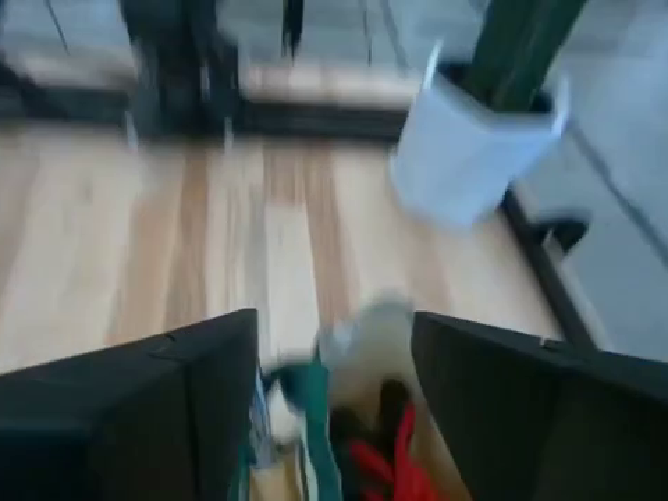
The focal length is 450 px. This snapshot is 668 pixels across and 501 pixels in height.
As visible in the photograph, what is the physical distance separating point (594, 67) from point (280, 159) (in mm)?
3078

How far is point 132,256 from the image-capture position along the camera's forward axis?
395 mm

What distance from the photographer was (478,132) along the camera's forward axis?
1.308 ft

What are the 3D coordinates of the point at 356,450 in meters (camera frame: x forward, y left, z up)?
(0.247, -0.012, -0.109)

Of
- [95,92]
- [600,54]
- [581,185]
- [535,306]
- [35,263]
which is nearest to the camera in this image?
[35,263]

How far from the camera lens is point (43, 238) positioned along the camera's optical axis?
38.6 cm

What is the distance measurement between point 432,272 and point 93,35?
0.578 m

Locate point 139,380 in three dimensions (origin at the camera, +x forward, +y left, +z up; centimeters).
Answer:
(4.9, 2.2, -1.5)

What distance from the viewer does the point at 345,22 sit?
2658 mm

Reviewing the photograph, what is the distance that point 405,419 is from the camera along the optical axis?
10.19 inches

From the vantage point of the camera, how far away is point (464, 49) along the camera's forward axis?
45.7 centimetres

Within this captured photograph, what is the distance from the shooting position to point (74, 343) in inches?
13.15

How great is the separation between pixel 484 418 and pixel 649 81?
11.641 ft

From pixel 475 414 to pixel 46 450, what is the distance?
7.3 centimetres

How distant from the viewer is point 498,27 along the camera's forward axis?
390mm

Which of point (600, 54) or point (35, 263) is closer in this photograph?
point (35, 263)

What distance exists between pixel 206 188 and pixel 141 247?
0.099 m

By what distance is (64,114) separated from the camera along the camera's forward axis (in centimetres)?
47.0

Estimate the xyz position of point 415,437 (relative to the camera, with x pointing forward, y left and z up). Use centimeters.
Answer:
(25.4, -4.4, -10.4)

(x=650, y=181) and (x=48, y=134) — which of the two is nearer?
(x=48, y=134)

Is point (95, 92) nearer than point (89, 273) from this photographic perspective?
No

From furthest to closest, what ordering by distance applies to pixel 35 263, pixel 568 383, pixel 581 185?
1. pixel 581 185
2. pixel 35 263
3. pixel 568 383

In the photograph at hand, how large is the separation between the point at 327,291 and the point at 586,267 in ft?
5.479
